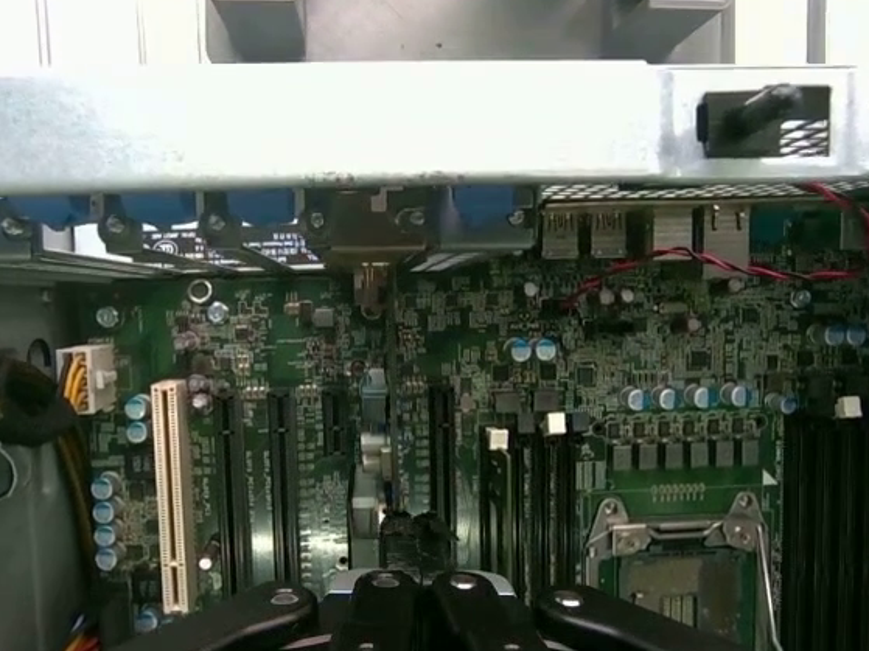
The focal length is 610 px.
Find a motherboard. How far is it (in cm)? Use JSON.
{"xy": [588, 434], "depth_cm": 24.1}
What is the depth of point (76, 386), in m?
0.205
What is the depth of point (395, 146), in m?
0.083
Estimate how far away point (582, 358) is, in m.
0.240
